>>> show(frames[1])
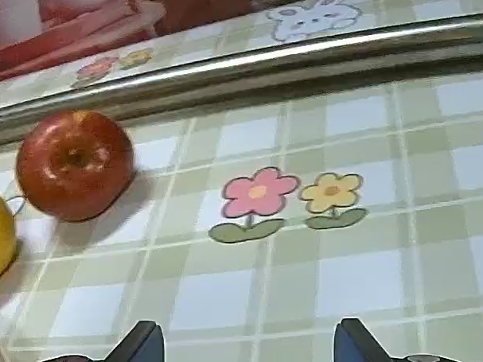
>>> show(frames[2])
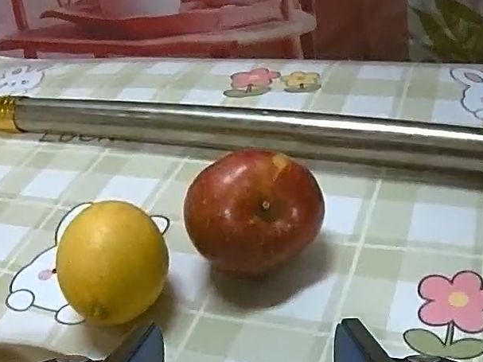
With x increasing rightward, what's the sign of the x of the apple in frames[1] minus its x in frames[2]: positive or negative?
Negative
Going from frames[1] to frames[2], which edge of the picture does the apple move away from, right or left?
Left
